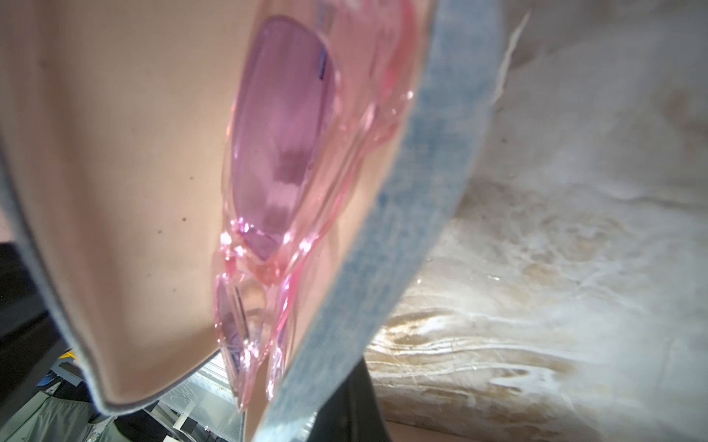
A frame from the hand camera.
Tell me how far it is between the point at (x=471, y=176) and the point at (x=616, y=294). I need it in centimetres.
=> ~6.2 centimetres
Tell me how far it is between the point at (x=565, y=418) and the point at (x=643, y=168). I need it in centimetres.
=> ~13.1 centimetres
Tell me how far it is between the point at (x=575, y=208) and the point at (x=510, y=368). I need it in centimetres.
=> ~8.5 centimetres
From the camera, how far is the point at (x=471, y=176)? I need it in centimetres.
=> ~7.5 centimetres
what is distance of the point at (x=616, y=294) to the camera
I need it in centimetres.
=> ~8.2 centimetres
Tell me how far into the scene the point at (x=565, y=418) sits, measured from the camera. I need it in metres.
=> ~0.127 metres
